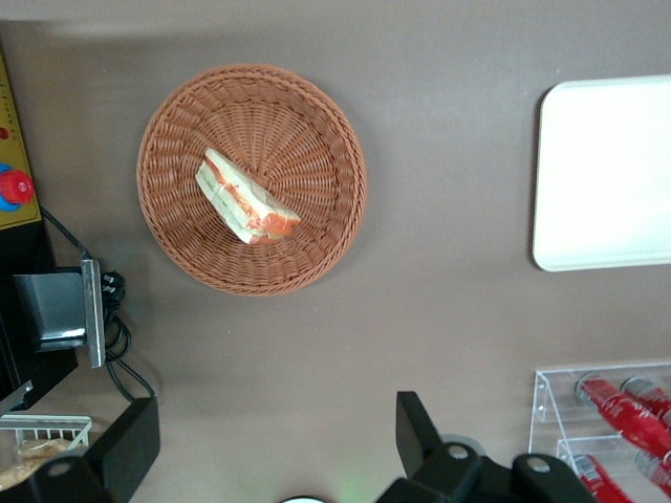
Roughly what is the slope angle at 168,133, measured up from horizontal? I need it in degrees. 59
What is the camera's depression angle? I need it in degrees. 78
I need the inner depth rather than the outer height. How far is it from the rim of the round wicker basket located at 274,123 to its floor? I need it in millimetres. 45
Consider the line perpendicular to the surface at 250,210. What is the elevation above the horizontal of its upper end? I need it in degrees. 69
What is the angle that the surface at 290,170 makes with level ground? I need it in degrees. 0
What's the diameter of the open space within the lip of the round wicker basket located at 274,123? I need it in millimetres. 276
